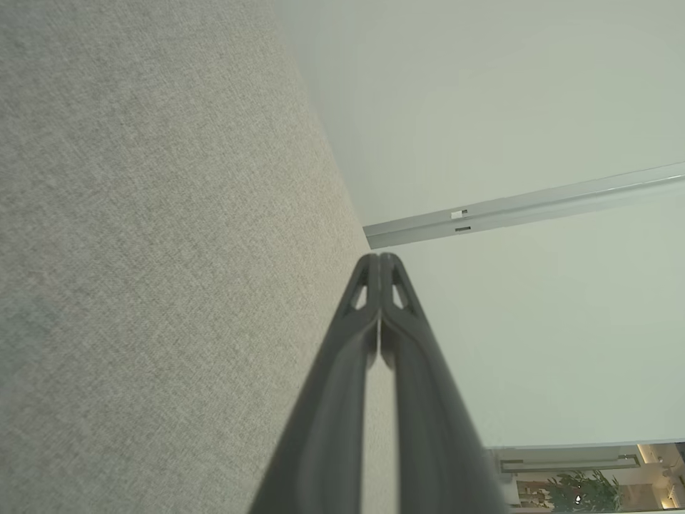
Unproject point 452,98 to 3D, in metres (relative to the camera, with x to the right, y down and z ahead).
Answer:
(0.208, -0.300, 0.627)

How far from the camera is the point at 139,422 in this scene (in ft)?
0.51

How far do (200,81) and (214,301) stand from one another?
137 mm

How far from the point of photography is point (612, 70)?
0.55 metres

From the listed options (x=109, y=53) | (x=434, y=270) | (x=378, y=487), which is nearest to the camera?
(x=109, y=53)

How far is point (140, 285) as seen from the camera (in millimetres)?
162

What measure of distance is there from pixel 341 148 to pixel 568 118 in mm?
446

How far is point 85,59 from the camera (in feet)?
0.50

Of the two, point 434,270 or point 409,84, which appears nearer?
point 409,84

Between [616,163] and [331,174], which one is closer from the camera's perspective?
[331,174]

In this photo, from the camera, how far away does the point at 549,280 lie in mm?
832

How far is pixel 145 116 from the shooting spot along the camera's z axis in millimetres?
176

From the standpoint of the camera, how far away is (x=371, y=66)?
620mm

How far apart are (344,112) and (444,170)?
0.24m

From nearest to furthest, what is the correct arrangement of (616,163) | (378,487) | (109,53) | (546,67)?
(109,53) → (378,487) → (546,67) → (616,163)

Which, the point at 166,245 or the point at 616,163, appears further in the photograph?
the point at 616,163

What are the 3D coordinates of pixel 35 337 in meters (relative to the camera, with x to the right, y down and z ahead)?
(-0.107, 0.028, 0.125)

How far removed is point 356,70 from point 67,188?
602 millimetres

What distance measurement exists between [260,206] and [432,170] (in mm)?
546

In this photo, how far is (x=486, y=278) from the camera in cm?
85.9

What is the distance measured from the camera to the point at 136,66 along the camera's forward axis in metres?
0.18

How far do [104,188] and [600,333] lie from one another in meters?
1.06

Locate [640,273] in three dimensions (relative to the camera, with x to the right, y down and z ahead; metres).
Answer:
(0.709, 0.041, 0.760)
